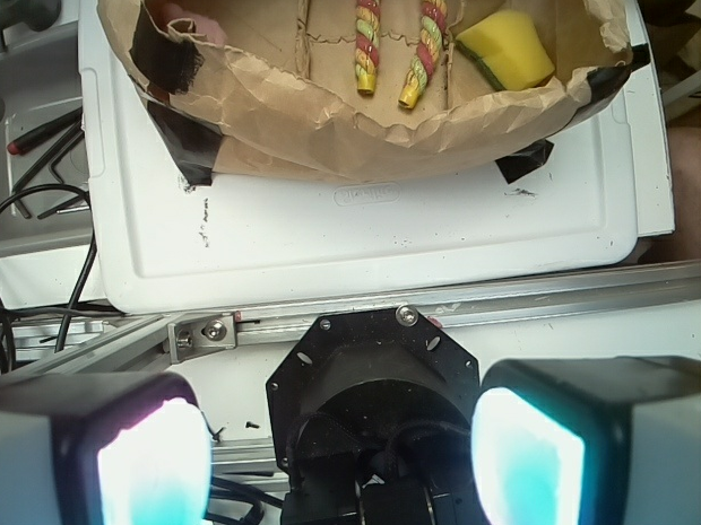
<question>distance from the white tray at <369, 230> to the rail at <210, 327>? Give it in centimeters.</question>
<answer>13.7 cm</answer>
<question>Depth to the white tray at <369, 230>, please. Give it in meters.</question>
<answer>0.281 m</answer>
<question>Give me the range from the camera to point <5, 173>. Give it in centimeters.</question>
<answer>29.1 cm</answer>
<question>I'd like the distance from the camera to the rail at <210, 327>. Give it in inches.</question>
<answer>10.5 in</answer>
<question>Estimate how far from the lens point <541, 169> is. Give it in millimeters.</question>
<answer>289 mm</answer>
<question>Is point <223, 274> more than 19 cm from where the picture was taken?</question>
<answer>yes</answer>
